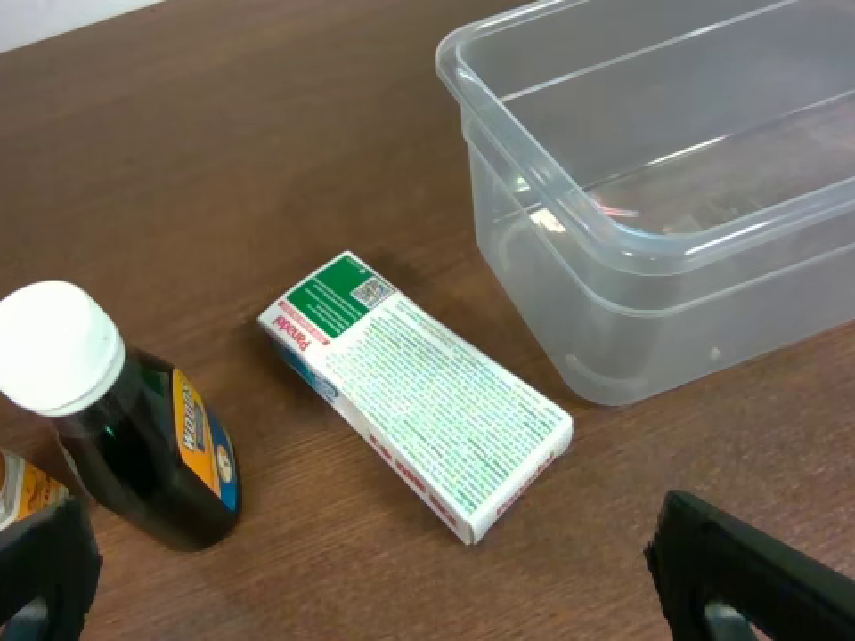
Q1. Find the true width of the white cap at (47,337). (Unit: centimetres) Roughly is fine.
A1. approx. 3 centimetres

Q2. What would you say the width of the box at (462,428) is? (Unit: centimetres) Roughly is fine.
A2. approx. 5 centimetres

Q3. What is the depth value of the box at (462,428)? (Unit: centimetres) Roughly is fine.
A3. approx. 20 centimetres

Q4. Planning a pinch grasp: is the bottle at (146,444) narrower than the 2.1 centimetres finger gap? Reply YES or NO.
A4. NO

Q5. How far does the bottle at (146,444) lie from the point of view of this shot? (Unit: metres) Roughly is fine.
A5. approx. 0.16 metres

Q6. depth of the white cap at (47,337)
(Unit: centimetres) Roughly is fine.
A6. approx. 14 centimetres

